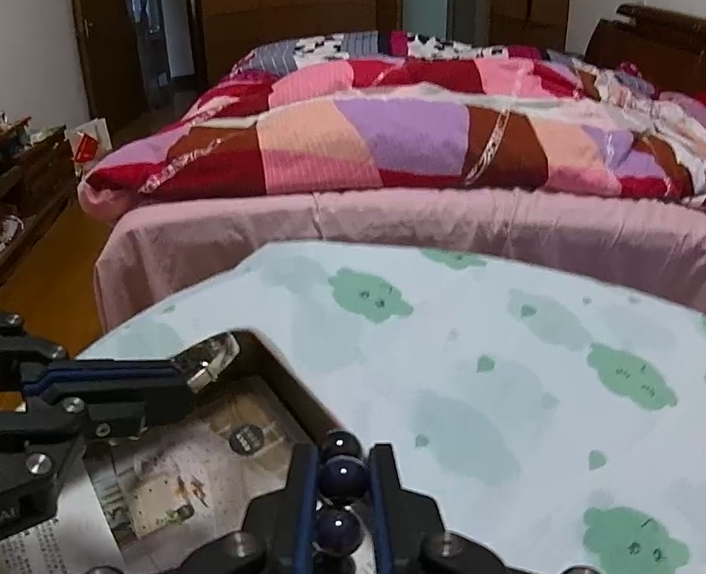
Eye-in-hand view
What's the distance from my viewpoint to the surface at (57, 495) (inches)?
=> 3.4 inches
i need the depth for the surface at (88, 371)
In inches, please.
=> 5.1 inches
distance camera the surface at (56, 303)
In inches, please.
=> 52.0 inches
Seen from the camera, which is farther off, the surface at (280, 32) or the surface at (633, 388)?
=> the surface at (280, 32)
